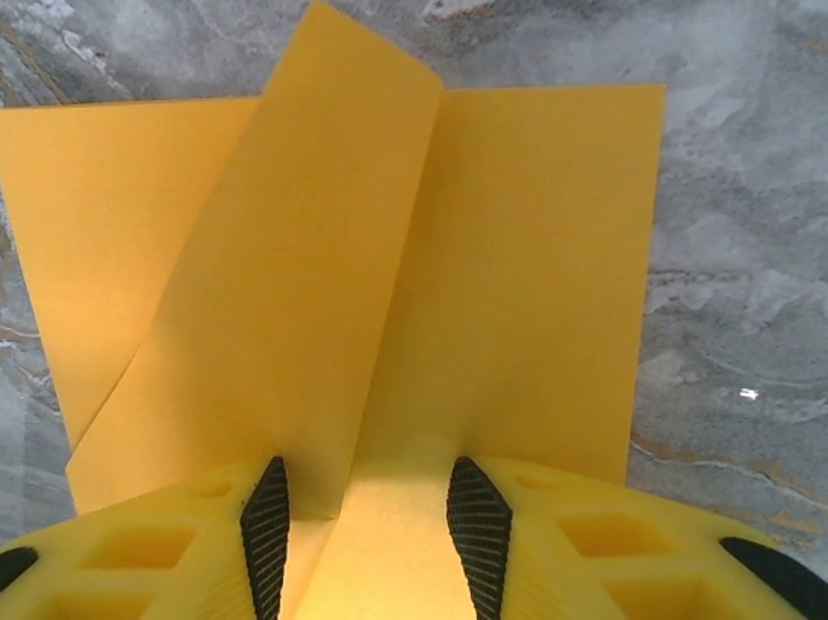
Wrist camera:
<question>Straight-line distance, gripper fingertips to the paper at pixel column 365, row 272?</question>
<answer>0.03 m.</answer>
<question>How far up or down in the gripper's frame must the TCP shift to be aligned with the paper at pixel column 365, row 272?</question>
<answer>0.03 m up.</answer>
